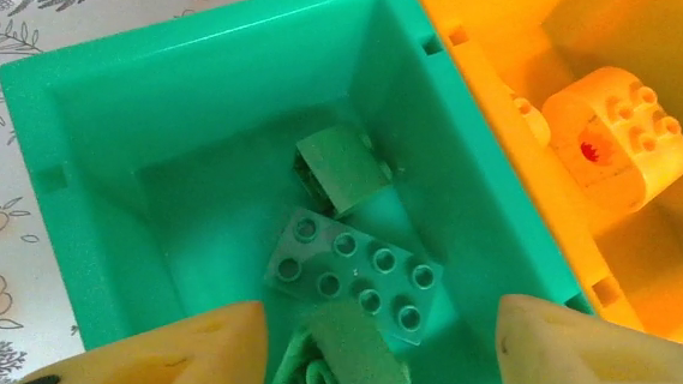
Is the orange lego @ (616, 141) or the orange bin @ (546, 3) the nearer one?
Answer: the orange lego
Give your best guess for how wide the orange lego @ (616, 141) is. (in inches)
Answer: ~1.9in
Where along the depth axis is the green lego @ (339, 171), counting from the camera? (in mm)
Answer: ~178mm
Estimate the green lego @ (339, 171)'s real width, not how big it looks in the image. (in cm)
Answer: ~3.2cm
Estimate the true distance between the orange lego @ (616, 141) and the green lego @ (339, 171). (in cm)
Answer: ~11.8cm
